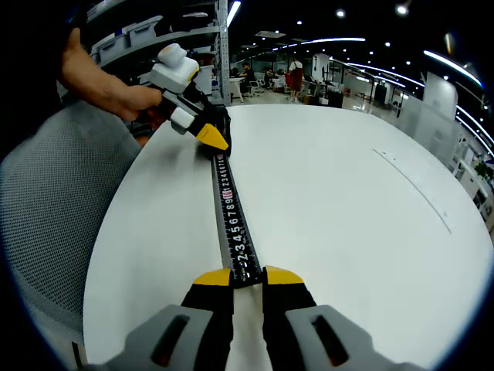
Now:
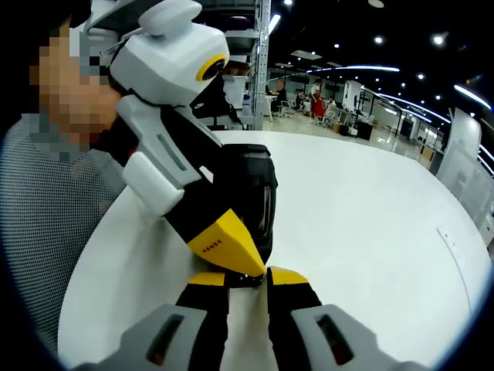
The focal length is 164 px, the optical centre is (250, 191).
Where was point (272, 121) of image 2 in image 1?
[243, 102]
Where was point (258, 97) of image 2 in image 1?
[224, 82]
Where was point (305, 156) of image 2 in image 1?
[258, 116]
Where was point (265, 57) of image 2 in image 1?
[226, 47]
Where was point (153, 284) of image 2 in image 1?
[173, 175]
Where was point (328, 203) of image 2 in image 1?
[268, 134]
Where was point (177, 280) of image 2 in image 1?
[186, 170]
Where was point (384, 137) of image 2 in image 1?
[358, 104]
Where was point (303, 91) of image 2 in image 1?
[271, 69]
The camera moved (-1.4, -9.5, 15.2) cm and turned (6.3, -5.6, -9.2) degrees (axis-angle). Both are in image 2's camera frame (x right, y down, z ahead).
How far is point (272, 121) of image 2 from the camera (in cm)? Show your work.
Match in image 1: (243, 102)
Lens distortion: too large to triangulate
Depth ≈ 385.5 cm
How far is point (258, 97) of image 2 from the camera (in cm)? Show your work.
Match in image 1: (224, 82)
Lens distortion: too large to triangulate
Depth ≈ 80.1 cm
